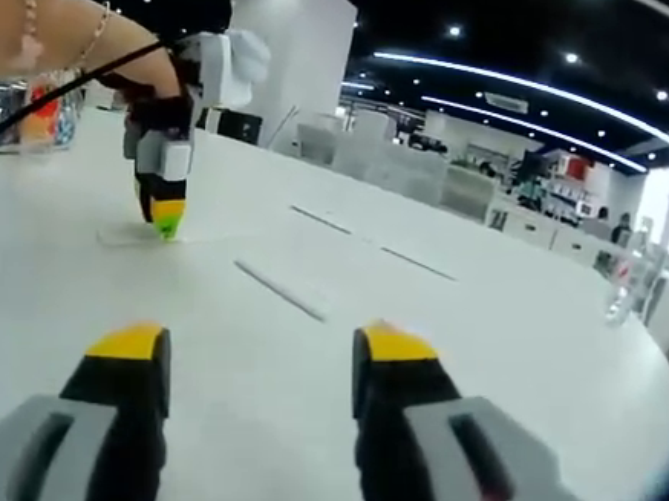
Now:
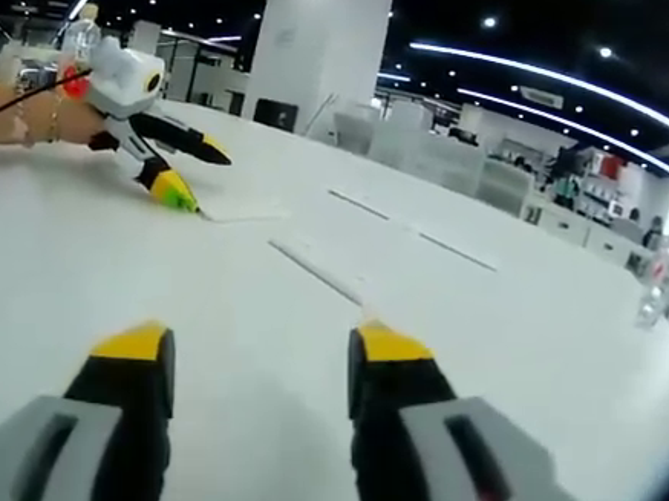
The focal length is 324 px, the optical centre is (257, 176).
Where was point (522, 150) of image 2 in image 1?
[487, 155]
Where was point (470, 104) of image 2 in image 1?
[434, 111]
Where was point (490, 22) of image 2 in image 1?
[455, 31]
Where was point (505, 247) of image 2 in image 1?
[469, 255]
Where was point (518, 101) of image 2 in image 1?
[483, 107]
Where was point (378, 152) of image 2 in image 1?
[342, 162]
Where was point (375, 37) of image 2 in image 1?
[340, 47]
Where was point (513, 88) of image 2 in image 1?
[478, 94]
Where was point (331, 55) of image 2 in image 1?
[295, 66]
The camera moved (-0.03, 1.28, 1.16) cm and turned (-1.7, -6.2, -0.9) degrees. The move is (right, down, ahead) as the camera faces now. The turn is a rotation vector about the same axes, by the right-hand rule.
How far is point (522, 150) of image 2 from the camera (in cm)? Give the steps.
Same point in image 1: (487, 155)
Lens distortion: too large to triangulate
Estimated depth: about 464.6 cm
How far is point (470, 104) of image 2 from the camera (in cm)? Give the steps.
Same point in image 1: (434, 111)
Lens distortion: too large to triangulate
Estimated depth: about 526.5 cm
